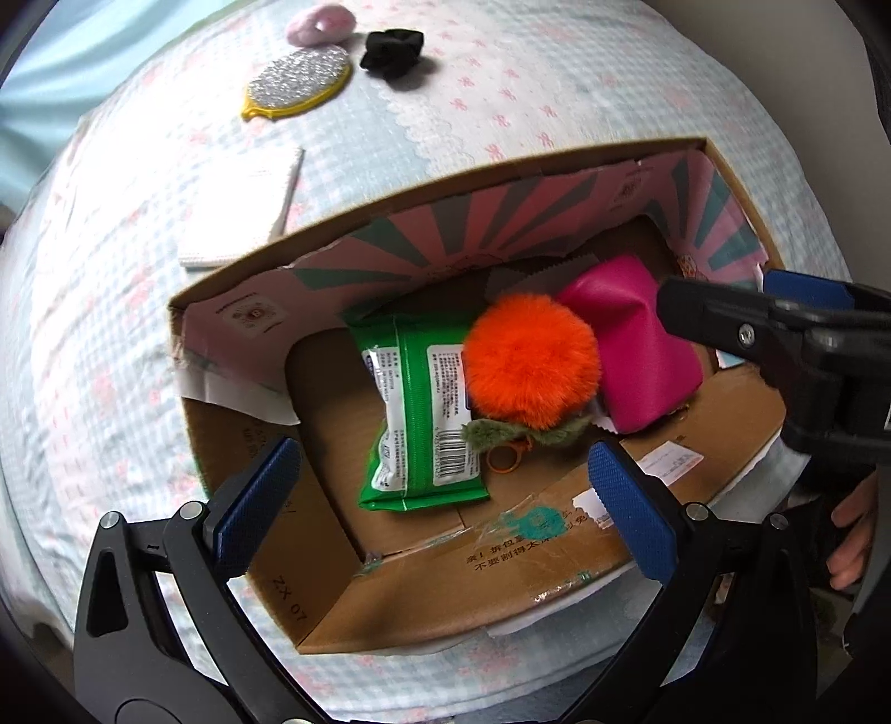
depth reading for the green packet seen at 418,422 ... 16.9cm.
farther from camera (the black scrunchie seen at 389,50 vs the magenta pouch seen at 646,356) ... The black scrunchie.
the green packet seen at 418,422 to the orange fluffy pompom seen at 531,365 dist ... 6.2cm.
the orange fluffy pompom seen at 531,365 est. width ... 7.2cm.
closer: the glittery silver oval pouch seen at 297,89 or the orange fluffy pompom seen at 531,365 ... The orange fluffy pompom.
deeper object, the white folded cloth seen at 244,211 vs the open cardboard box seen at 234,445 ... The white folded cloth.
